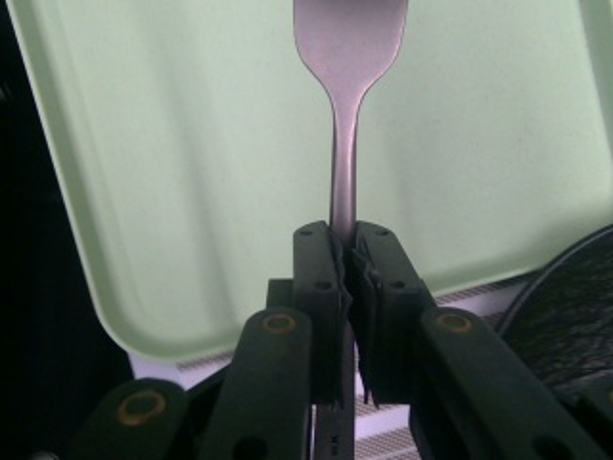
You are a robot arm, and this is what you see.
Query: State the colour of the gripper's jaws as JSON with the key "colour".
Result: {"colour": "black"}
Query: Is the spot at pixel (541, 286) at less than 0.1 meters from the camera?
Result: No
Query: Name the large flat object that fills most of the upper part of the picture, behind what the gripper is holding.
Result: a tray
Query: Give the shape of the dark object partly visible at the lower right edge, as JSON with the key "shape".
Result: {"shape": "round"}
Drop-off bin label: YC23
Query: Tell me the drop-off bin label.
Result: YC23
Query: What depth would a depth sensor at the camera report for the tray located at (186, 192)? (Unit: m) Round it. Number only.
Result: 0.20
Query: Less than 0.2 meters between the lens and the fork located at (347, 115)?
Result: Yes
